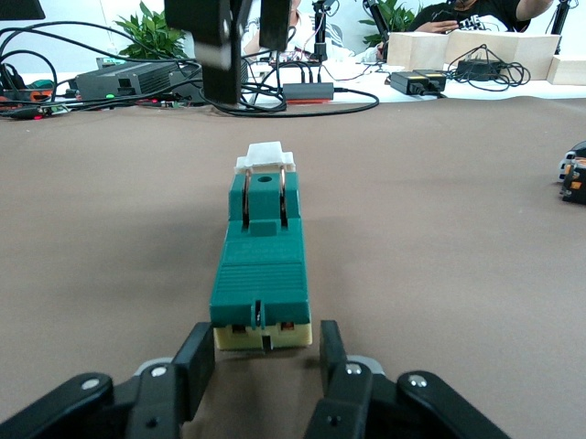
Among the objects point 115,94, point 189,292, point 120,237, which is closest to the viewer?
point 189,292

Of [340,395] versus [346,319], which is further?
[346,319]

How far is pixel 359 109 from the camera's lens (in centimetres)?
56.4

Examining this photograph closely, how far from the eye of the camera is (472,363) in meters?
0.15

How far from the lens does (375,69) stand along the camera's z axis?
100.5 cm

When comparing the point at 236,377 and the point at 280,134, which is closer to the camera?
the point at 236,377

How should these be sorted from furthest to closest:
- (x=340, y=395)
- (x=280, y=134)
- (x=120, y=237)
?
(x=280, y=134) > (x=120, y=237) > (x=340, y=395)

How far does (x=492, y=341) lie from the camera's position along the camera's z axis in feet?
0.54

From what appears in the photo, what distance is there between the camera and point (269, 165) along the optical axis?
0.743ft

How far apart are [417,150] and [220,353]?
1.058ft

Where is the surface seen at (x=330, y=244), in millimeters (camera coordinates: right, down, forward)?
(23, 14, 238)

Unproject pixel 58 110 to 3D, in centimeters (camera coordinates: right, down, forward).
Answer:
(-40.8, -19.5, 60.3)

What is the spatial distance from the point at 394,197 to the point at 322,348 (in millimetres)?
181

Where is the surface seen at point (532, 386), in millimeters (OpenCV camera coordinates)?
(96, 67, 143)

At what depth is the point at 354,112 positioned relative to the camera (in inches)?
21.97

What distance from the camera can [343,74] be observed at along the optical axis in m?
0.93

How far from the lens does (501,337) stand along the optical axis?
6.52 inches

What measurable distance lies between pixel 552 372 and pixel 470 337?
33 mm

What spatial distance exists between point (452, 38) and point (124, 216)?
1.02 metres

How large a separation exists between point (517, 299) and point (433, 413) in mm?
123

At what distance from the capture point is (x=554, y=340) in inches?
6.40

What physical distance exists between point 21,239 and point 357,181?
0.27m

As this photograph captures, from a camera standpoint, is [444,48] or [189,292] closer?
[189,292]
